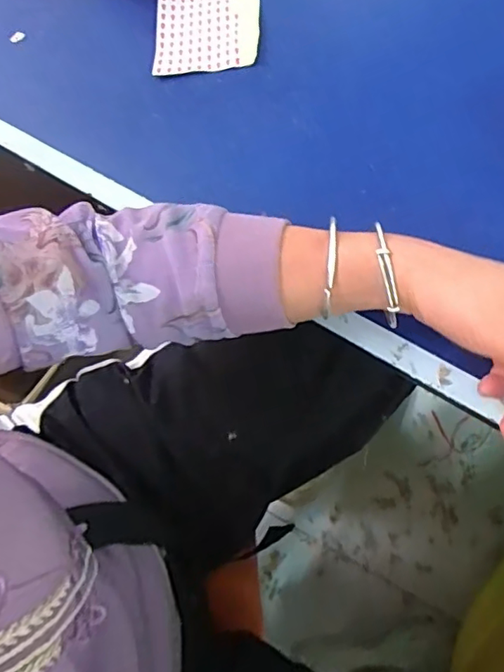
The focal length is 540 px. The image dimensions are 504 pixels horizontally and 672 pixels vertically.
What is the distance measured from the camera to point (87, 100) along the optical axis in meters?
0.488

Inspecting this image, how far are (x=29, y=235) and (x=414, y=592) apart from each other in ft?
2.301

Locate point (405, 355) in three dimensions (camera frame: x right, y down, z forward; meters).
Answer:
(0.106, 0.008, 0.358)

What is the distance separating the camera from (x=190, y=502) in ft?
1.689

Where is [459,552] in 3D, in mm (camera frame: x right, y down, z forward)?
(304, 288, 804)

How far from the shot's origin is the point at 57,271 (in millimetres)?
340

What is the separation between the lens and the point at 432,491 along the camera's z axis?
835mm

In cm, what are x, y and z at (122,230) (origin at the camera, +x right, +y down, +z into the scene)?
(-7.7, -7.4, 36.1)

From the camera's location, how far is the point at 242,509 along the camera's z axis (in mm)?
553

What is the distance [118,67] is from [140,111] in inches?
2.25

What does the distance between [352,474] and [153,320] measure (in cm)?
58.6

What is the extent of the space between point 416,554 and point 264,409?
0.470 meters

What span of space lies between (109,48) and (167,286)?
29.1 centimetres

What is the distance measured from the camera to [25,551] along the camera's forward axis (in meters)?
0.301

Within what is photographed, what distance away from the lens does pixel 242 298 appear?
338mm

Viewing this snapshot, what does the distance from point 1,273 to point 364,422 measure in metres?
0.326

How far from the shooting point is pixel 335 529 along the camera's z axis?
84.9 cm

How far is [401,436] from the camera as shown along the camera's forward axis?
2.816ft
